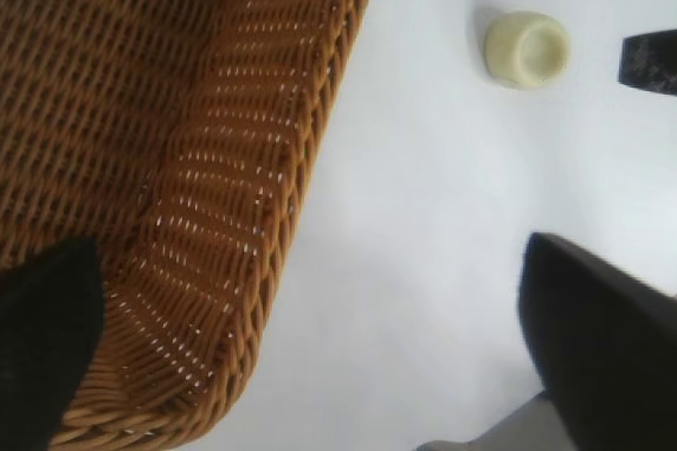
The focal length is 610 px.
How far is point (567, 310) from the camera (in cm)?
10.5
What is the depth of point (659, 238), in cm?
63.2
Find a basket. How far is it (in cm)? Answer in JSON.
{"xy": [311, 120], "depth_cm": 25.2}
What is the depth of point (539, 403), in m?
0.515
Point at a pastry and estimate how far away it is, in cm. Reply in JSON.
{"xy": [527, 49], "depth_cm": 44.9}
